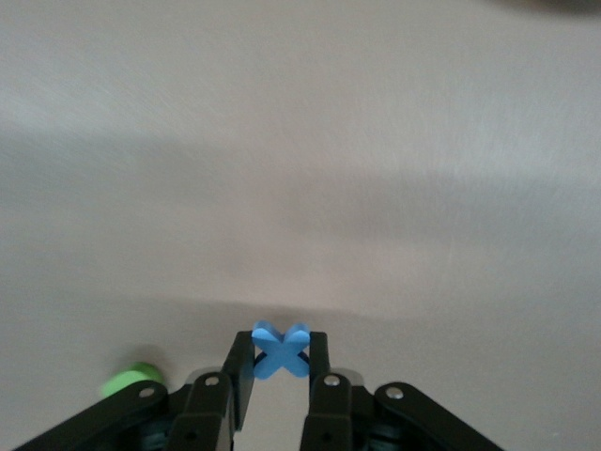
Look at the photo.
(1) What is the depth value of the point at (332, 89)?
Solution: 16.2 centimetres
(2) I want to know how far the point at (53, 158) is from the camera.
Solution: 16.4 centimetres
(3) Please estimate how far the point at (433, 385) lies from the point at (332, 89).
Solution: 15.8 centimetres
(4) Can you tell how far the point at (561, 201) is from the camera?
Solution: 17.5 centimetres
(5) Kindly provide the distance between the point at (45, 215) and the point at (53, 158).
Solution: 2.7 centimetres
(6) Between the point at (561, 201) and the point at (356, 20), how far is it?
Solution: 13.0 centimetres
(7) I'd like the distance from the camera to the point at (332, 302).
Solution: 18.1 centimetres
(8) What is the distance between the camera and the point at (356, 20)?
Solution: 15.7 centimetres
